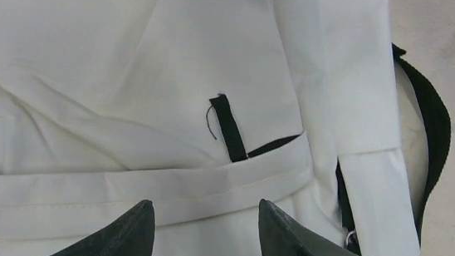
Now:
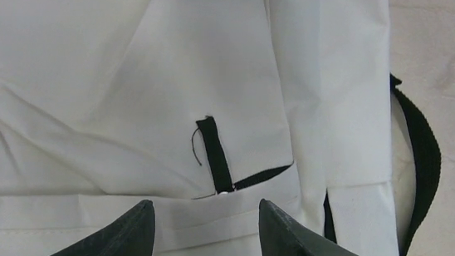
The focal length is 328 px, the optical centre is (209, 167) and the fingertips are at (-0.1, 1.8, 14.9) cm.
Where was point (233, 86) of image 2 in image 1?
[242, 65]
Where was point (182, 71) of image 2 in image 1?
[192, 54]
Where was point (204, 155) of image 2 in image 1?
[218, 130]
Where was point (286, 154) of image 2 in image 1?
[296, 124]
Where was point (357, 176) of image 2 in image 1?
[367, 144]
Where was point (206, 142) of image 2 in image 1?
[220, 118]
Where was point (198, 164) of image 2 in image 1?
[213, 138]
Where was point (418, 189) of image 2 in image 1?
[431, 156]
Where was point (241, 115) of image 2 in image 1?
[251, 91]
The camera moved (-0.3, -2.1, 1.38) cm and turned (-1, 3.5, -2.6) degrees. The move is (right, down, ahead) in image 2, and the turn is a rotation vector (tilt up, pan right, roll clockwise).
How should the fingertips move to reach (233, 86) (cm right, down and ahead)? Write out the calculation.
In image 1: (242, 65)
Lens distortion: small
Without the rotation = (242, 65) rotated by (1, -3.5, 2.6) degrees = (227, 60)
Disparity in y = 60 - 86 = -26 px
Pixels from centre = 60 - 167 = -107 px
Depth = (focal length × move down - pixels from centre × move ahead) / disparity = (328 × (-2.1) - (-107) × 1.38) / (-26) = (-688.8 - (-147.66)) / (-26) = -541.14 / (-26) = 20.8 cm
Right of the camera = (x - centre x) × depth / focal length = (233 - 209) × 20.8 / 328 = 1.5 cm
Down from the camera = (y - centre y) × depth / focal length = (86 - 167) × 20.8 / 328 = -5.1 cm
Offset = (right, down, depth) - fingertips = (1.5, -5.1, 20.8) - (-0.1, 1.8, 14.9) = (1.6, -6.9, 5.9) cm
Between the fingers? no
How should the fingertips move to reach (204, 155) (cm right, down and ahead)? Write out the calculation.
In image 1: (218, 130)
Lens distortion: small
Without the rotation = (218, 130) rotated by (1, -3.5, 2.6) degrees = (200, 124)
Disparity in y = 124 - 155 = -31 px
Pixels from centre = 124 - 167 = -43 px
Depth = (focal length × move down - pixels from centre × move ahead) / disparity = (328 × (-2.1) - (-43) × 1.38) / (-31) = (-688.8 - (-59.34)) / (-31) = -629.46 / (-31) = 20.3 cm
Right of the camera = (x - centre x) × depth / focal length = (204 - 209) × 20.3 / 328 = -0.3 cm
Down from the camera = (y - centre y) × depth / focal length = (155 - 167) × 20.3 / 328 = -0.7 cm
Offset = (right, down, depth) - fingertips = (-0.3, -0.7, 20.3) - (-0.1, 1.8, 14.9) = (-0.2, -2.5, 5.4) cm
Between the fingers? no
